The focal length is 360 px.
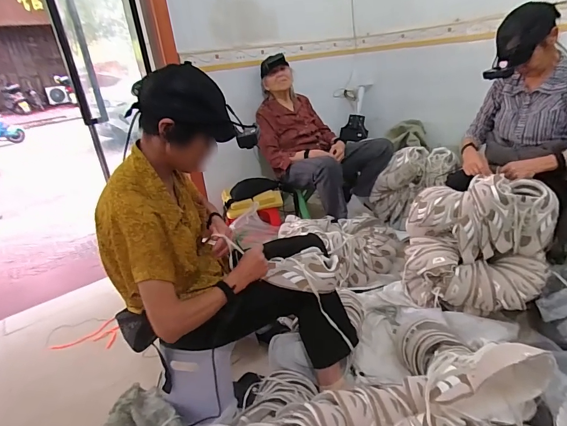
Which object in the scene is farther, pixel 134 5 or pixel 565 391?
pixel 134 5

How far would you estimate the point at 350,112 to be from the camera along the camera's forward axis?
2397 mm

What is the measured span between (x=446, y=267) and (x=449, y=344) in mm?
246

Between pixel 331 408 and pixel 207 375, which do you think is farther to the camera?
pixel 207 375

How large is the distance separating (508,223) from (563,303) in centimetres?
27.3

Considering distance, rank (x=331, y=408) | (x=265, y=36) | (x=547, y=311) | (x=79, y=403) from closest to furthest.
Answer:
(x=331, y=408) → (x=547, y=311) → (x=79, y=403) → (x=265, y=36)

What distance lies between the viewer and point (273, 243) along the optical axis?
1.05 meters

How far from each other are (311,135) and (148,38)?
909 mm

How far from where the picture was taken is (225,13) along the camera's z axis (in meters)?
1.81

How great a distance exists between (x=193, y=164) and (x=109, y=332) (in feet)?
2.94

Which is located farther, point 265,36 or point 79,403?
point 265,36

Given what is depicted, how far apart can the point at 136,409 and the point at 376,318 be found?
0.80 m

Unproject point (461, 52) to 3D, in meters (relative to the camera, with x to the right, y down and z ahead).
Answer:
(0.947, -0.853, 1.933)

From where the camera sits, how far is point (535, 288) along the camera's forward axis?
1091 millimetres

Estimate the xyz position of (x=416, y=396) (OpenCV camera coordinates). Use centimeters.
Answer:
(22.9, 31.6, 61.1)

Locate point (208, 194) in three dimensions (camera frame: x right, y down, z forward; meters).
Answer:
(-0.395, -0.098, 1.866)

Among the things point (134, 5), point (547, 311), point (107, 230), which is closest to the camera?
point (107, 230)

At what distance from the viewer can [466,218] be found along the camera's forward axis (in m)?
1.12

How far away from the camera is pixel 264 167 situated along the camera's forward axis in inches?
83.03

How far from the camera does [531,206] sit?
1.08m

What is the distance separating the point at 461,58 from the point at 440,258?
134.3cm

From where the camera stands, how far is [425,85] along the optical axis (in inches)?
83.93

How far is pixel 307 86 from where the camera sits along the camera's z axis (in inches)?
89.67
